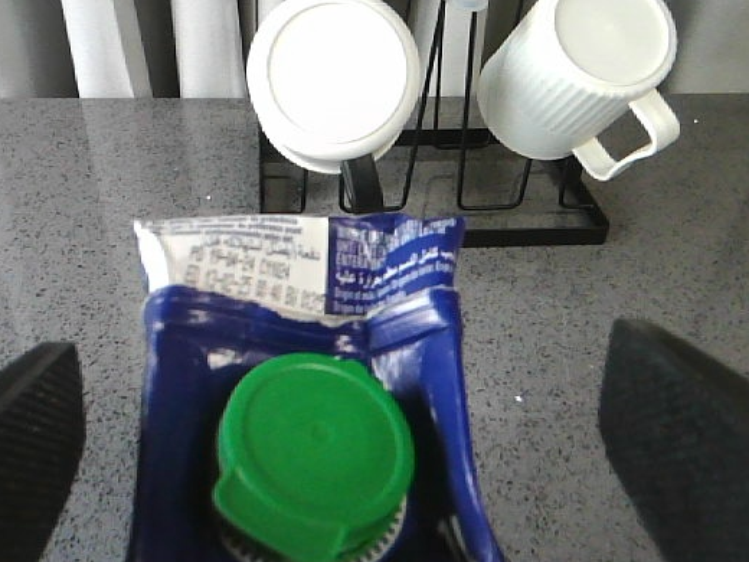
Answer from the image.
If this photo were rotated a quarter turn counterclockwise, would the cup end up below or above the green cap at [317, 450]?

Above

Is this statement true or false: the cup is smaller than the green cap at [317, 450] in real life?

False

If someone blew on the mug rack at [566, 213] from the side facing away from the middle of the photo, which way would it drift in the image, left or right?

Left

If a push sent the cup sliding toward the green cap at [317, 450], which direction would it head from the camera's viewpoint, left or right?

Left

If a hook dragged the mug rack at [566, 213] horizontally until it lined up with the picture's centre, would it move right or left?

Left

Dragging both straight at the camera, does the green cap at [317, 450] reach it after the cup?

No

